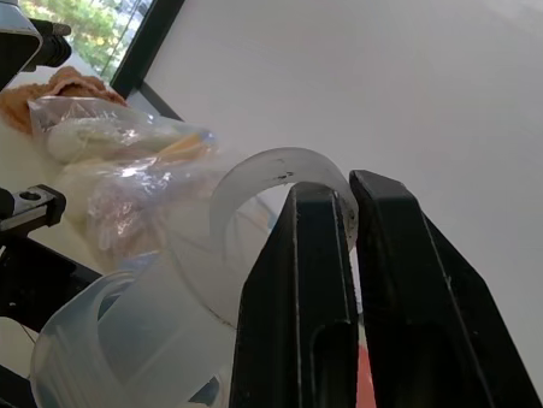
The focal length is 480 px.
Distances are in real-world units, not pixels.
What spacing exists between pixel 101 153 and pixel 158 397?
431 millimetres

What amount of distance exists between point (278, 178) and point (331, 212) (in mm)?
26

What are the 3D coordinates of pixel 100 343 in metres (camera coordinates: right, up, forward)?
(-0.040, -0.033, 0.116)

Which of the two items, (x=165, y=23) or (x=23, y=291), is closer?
(x=23, y=291)

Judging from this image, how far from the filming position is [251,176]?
0.339 feet

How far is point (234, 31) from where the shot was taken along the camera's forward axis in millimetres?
794

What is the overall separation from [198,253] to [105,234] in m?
0.35

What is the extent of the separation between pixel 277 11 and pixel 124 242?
477mm

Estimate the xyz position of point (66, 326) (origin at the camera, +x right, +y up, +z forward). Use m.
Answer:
(-0.049, -0.029, 0.117)

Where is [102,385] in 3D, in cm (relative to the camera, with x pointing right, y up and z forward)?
(-3.9, -4.2, 11.3)

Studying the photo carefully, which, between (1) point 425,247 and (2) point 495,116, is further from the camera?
(2) point 495,116

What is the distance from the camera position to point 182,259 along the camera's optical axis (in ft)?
0.36

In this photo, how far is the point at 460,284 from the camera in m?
0.07

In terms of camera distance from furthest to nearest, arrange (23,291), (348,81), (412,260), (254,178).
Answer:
(348,81), (23,291), (254,178), (412,260)

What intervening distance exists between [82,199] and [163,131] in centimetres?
16.2

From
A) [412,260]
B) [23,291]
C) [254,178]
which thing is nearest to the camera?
[412,260]

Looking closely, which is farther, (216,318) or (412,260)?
(216,318)

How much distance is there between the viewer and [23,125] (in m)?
0.53

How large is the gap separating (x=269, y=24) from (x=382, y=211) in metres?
0.74

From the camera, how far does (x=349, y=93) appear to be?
65.1 centimetres

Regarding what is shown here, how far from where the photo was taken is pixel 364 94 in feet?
2.08

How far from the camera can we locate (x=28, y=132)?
1.734ft

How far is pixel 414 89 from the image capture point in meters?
0.58
